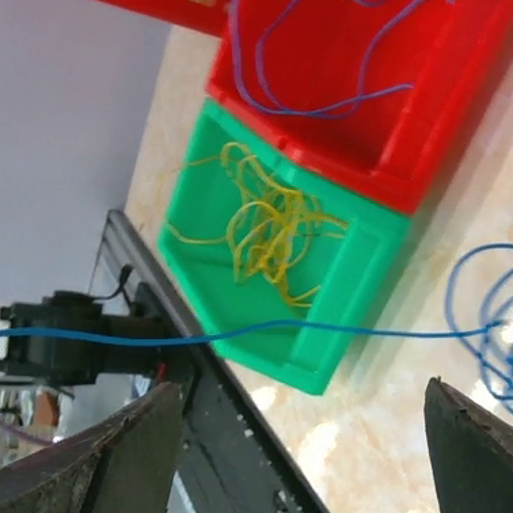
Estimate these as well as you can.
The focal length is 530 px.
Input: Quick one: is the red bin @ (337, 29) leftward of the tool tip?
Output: no
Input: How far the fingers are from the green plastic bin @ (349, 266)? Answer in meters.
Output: about 0.151 m
